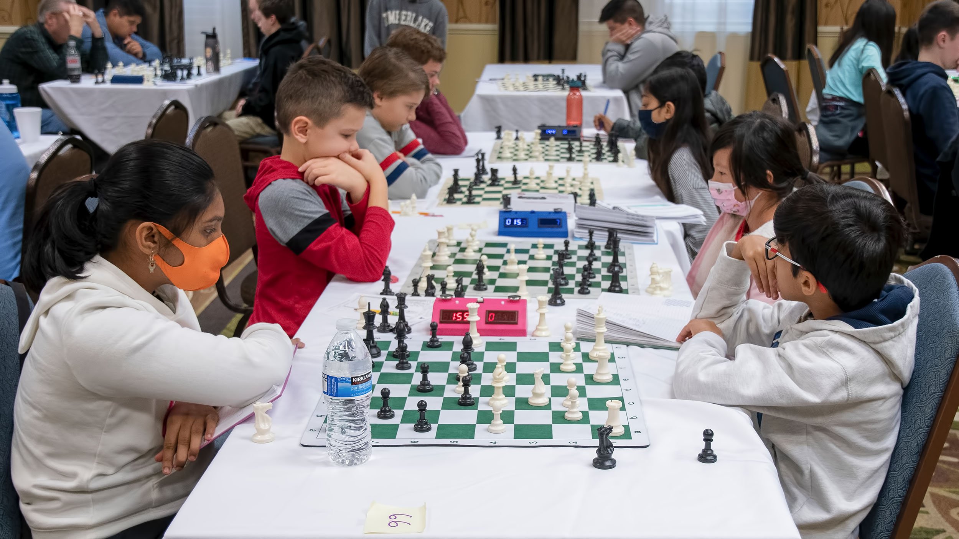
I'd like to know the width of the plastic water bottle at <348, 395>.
0.07 m
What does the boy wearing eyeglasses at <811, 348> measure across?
0.36 m
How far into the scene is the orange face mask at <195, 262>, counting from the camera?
2.07 m
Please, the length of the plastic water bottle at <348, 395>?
0.21 m
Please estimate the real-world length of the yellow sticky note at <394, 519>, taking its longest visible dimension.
0.08 m
